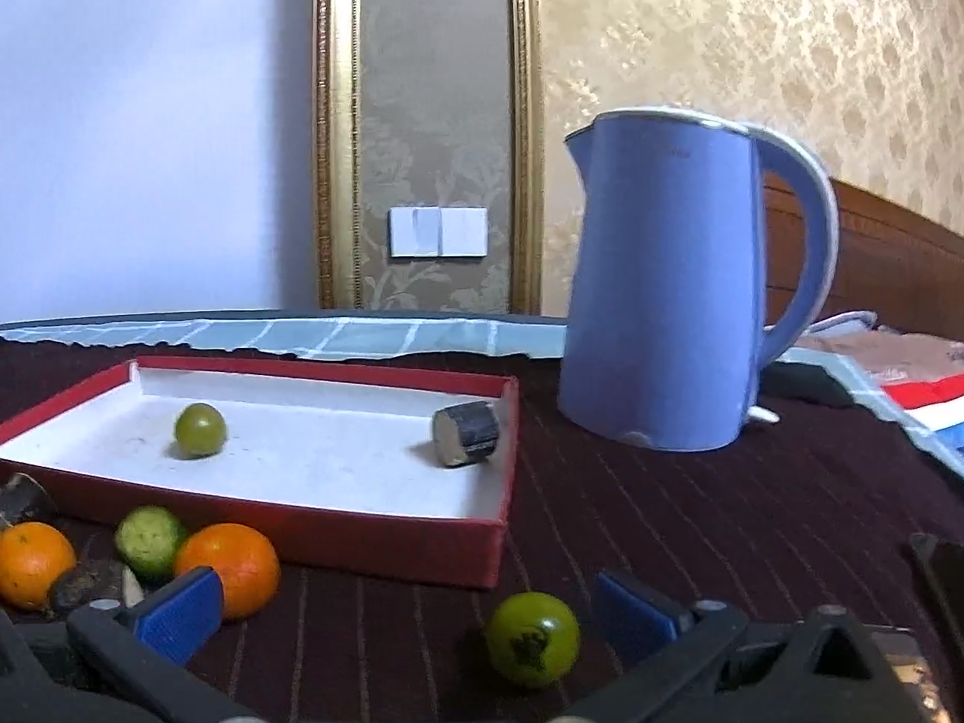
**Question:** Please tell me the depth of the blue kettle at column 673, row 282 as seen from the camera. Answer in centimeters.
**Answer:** The blue kettle at column 673, row 282 sits about 32.2 cm away.

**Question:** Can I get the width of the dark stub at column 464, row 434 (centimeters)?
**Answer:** Around 3.9 cm across.

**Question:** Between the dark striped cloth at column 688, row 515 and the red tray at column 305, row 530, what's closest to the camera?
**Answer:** The red tray, by the look of it.

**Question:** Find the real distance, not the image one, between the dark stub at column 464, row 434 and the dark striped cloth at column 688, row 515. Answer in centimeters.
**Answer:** 13.4 cm

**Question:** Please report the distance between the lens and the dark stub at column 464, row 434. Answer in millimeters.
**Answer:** Roughly 314 mm from the viewpoint.

